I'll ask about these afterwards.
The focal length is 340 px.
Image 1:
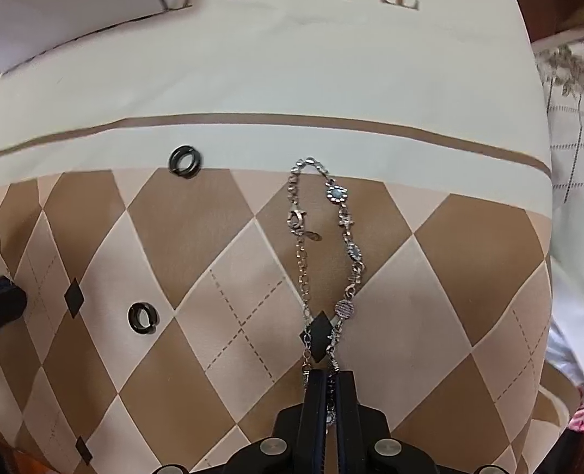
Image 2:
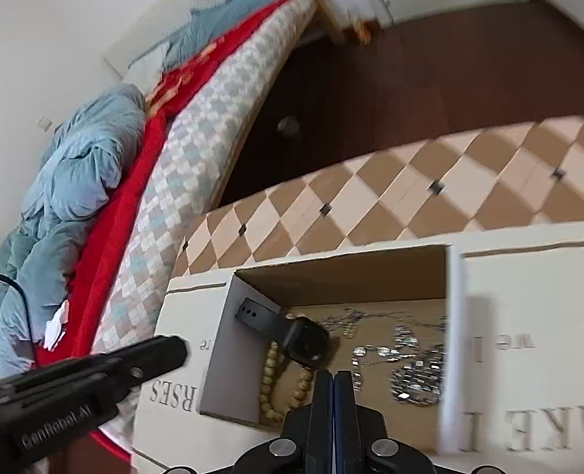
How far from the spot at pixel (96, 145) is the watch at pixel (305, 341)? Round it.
About 73 centimeters.
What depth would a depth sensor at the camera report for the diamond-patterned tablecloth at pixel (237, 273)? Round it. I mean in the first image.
About 13 centimeters.
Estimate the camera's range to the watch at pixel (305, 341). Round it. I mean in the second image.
About 24 centimeters.
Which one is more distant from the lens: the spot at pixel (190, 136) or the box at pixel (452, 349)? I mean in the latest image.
The spot at pixel (190, 136).
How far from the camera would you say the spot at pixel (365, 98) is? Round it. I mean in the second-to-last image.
About 13 centimeters.
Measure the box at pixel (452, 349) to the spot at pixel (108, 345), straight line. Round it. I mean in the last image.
About 50 centimeters.
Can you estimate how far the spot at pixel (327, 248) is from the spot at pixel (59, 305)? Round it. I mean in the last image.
About 67 centimeters.
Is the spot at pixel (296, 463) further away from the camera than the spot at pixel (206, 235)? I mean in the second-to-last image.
No.
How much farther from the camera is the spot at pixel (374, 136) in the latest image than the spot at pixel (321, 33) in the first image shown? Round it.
98 centimeters.
